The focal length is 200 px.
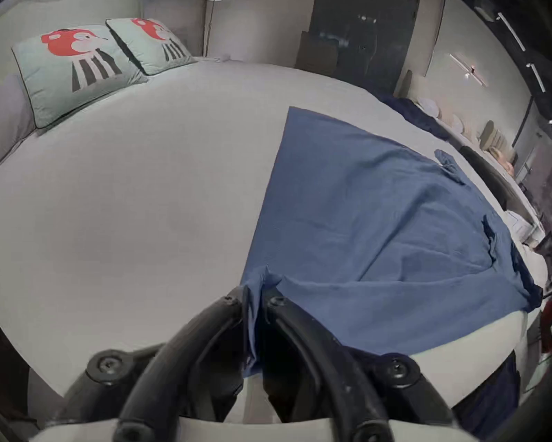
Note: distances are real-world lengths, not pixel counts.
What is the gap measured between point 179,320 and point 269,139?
0.848 ft

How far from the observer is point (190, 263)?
14.0 cm

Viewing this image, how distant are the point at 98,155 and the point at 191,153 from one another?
0.149m

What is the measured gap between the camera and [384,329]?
0.133 meters

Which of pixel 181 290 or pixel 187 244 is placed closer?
pixel 181 290

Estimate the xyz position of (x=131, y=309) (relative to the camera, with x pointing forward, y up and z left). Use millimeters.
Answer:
(106, -66, 101)

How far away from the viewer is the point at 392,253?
6.90 inches

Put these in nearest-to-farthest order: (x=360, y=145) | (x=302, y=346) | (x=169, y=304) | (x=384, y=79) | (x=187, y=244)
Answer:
(x=302, y=346) < (x=169, y=304) < (x=187, y=244) < (x=360, y=145) < (x=384, y=79)

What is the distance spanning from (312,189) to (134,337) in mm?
213

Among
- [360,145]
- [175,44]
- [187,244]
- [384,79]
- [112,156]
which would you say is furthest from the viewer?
[384,79]

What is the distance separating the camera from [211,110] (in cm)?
32.3

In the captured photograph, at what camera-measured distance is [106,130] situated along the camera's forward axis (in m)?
0.237

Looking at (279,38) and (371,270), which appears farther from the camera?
(279,38)

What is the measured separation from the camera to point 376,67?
201.1cm

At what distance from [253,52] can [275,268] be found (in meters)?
2.847

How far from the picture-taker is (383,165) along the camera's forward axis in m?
0.280

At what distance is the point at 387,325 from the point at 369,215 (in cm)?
11.7

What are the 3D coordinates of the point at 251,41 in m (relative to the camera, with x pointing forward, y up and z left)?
(1.804, 2.291, 0.241)

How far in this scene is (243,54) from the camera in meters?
1.925

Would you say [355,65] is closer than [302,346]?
No

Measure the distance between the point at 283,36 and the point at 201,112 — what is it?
2.600 meters

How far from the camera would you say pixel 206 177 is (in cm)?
20.2

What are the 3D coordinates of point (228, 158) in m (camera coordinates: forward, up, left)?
(0.230, 0.077, 0.058)
